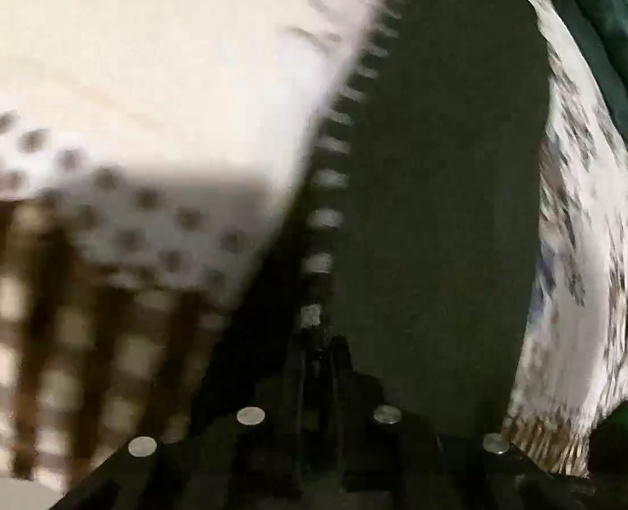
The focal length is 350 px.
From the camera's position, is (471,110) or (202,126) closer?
(202,126)

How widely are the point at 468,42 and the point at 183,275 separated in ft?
1.037

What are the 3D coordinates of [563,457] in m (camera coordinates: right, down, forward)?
(0.414, 0.337, 0.400)

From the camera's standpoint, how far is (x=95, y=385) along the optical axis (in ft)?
0.428

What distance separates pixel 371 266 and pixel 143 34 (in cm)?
18.2

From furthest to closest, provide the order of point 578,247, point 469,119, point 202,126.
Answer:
1. point 578,247
2. point 469,119
3. point 202,126

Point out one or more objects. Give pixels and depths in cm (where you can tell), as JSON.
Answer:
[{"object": "teal blanket", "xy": [619, 38]}, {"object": "dark green garment", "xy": [442, 164], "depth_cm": 23.9}, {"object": "patterned bedspread", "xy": [110, 55], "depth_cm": 12.9}]

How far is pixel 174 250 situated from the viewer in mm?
150

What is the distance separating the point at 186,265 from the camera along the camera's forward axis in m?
0.153

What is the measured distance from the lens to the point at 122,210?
138mm

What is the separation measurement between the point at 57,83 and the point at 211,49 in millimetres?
81

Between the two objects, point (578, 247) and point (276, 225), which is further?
point (578, 247)

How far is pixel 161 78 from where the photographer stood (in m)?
0.143

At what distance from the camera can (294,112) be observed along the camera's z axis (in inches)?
7.05

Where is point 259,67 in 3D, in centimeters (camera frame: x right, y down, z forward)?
(-2.9, -10.0, 16.8)

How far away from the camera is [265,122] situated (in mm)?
171

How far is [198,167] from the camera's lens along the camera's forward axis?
6.11 inches

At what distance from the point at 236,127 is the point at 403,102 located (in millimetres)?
124
